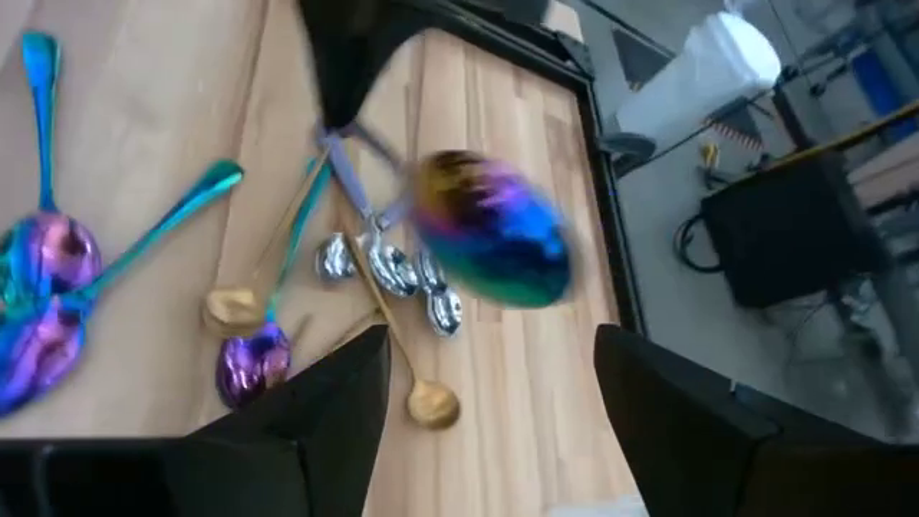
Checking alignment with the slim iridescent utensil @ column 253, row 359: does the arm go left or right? I'm going with left.
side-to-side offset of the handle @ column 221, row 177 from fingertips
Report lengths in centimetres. My estimate is 17.6 centimetres to the left.
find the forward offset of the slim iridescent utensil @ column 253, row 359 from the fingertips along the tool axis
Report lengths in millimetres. Estimated 138 millimetres.
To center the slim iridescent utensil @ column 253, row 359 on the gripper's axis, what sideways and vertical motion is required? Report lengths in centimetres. The gripper should go 12.9 centimetres to the left and 9.3 centimetres down.
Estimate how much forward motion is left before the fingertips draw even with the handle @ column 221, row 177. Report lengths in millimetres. The handle @ column 221, row 177: 232 millimetres.
